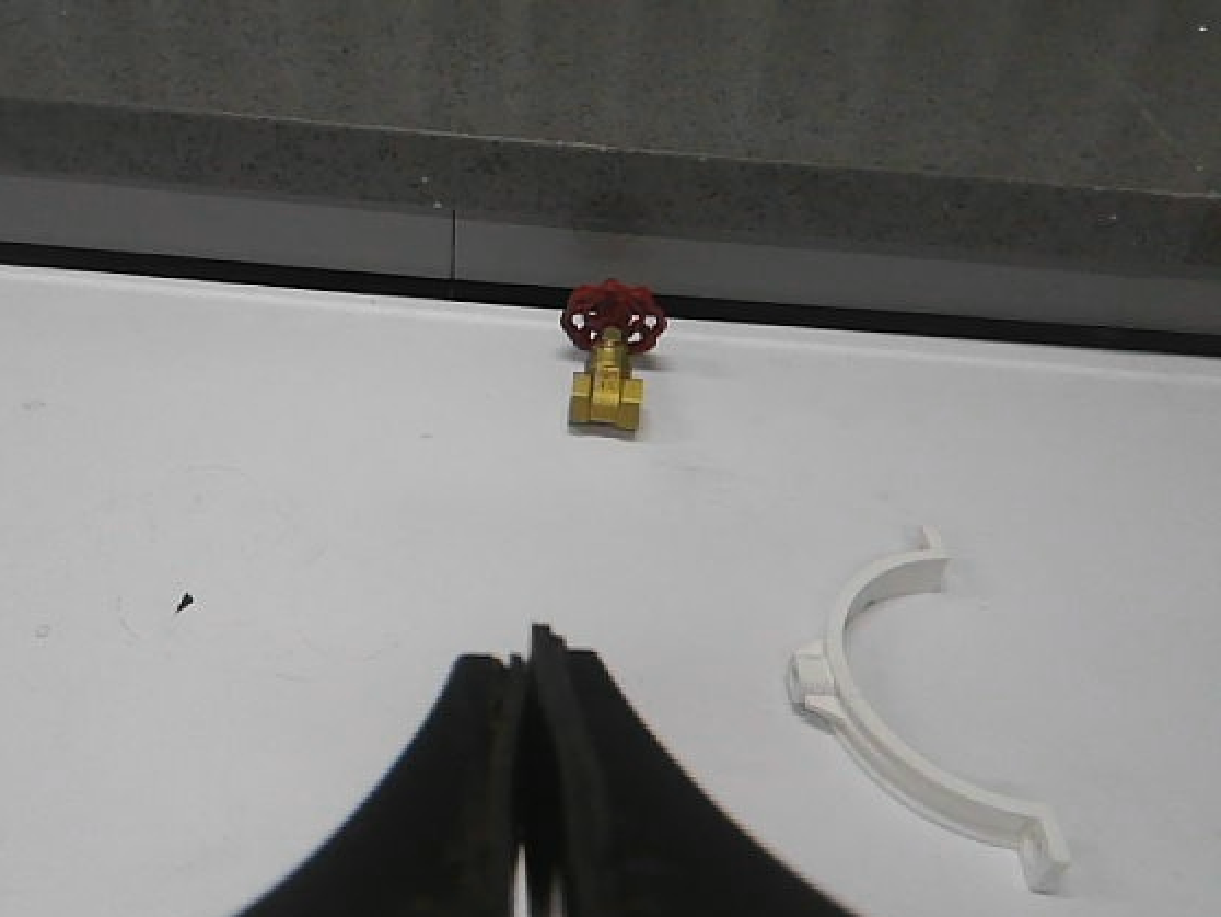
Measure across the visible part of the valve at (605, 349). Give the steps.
Physical size ~ 7.1 cm
Opposite edges: (584, 422), (624, 285)
Size in pixels = sqrt((624 - 584)**2 + (422 - 285)**2) = 143 px
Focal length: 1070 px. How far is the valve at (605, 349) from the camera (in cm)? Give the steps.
Distance = focal length * physical size / size in pixels = 1070 * 7.1 / 143 = 53.1 cm
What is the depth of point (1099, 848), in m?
0.365
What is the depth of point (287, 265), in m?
0.591
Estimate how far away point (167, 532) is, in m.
0.451
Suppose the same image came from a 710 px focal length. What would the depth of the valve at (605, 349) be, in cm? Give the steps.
Distance = focal length * physical size / size in pixels = 710 * 7.1 / 143 = 35.3 cm
